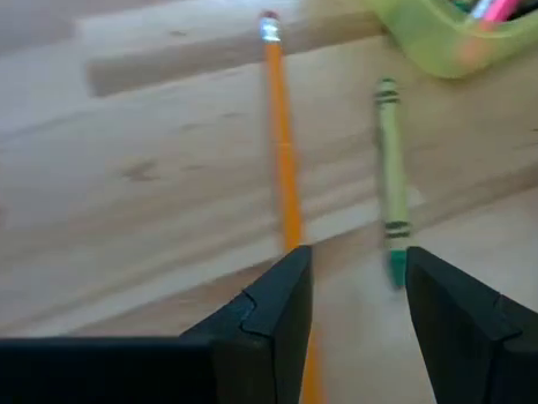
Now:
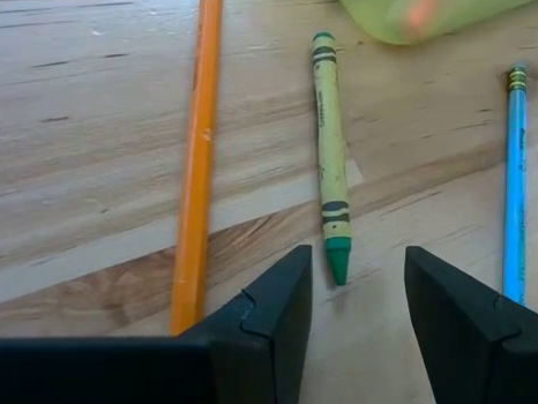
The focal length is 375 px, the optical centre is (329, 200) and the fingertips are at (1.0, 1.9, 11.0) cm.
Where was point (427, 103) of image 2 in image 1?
[483, 127]
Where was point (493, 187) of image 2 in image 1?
out of view
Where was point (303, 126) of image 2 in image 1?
[370, 158]
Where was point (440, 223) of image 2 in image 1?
[494, 235]
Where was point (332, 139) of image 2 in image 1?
[393, 168]
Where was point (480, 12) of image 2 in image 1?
out of view
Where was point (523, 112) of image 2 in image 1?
out of view
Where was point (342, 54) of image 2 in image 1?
[405, 92]
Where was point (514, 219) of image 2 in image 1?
out of view
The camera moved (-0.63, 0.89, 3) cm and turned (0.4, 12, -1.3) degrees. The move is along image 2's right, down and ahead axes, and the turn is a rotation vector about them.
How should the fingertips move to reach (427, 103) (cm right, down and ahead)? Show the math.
Match in image 1: (483, 127)
Lens distortion: small
Corrected for the turn = (483, 127) rotated by (-0.4, -12, 1.3) degrees = (399, 136)
Disparity in y = 136 - 103 = 33 px
Pixels from centre = 136 - 200 = -64 px
Depth = (focal length * move down - pixels from centre * move ahead) / disparity = (375 * 0.89 - (-64) * 3) / 33 = (333.75 - (-192)) / 33 = 525.75 / 33 = 15.9 cm
Right of the camera = (x - centre x) * depth / focal length = (427 - 329) * 15.9 / 375 = 4.2 cm
Down from the camera = (y - centre y) * depth / focal length = (103 - 200) * 15.9 / 375 = -4.1 cm
From the fingertips = (right, down, depth) - fingertips = (4.2, -4.1, 15.9) - (1.0, 1.9, 11.0) = (3.2, -6.0, 4.9) cm
Would the fingertips close on that exact spot? no
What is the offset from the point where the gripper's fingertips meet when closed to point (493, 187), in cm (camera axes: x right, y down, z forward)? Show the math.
Match in image 1: out of view, so can't triangulate
Depth by eye ≈ 14.9 cm
Right of the camera = (x - centre x) * depth / focal length = (493 - 329) * 14.9 / 375 = 6.5 cm
Down from the camera = (y - centre y) * depth / focal length = (187 - 200) * 14.9 / 375 = -0.5 cm
From the fingertips = (right, down, depth) - fingertips = (6.5, -0.5, 14.9) - (1.0, 1.9, 11.0) = (5.5, -2.4, 3.9) cm
Would the fingertips close on that exact spot? no
